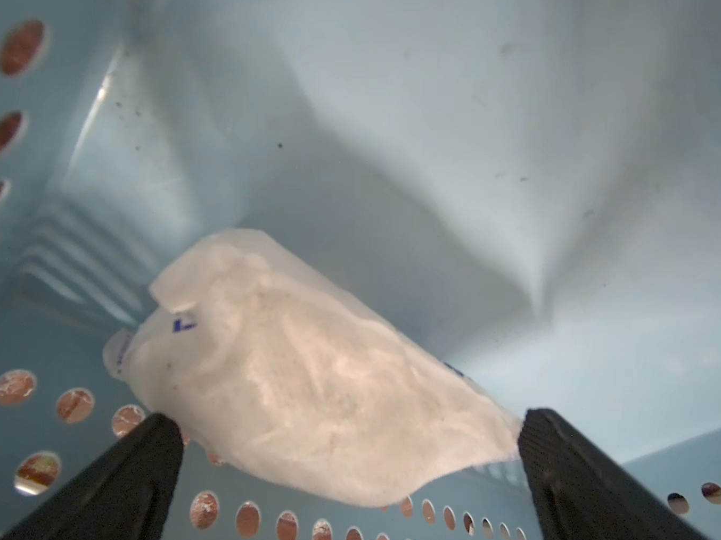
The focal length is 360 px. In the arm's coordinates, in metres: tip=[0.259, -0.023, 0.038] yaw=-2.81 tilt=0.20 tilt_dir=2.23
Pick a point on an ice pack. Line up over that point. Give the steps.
Ice pack: at (310, 396)
Where the gripper would land: (350, 429)
Error right in the picture: about -0.010 m
Error up in the picture: about 0.012 m
Picture right, in the arm's axes = (cos(yaw), sin(yaw)) = (cos(-2.81), sin(-2.81)) = (-0.946, -0.326)
Picture up, in the arm's axes = (-sin(yaw), cos(yaw)) = (0.326, -0.946)
Move = error right * picture right + error up * picture up = -0.010 * (-0.946, -0.326) + 0.012 * (0.326, -0.946) = (0.013, -0.008) m
Goal = tip + move = (0.259, -0.023) + (0.013, -0.008) = (0.272, -0.031) m
Length of the move = sqrt(0.013^2 + (-0.008)^2) = 0.015 m
Lined up before moving (within 0.02 m)? 0.015 < 0.02, so yes
